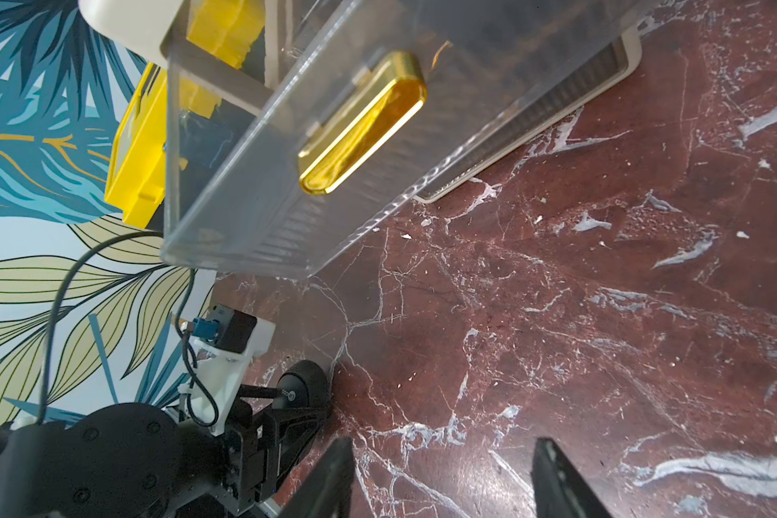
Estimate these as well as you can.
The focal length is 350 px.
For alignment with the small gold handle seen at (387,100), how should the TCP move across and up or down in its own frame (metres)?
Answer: 0.014 m to the left, 0.080 m up
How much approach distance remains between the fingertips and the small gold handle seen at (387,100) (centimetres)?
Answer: 3.6 cm
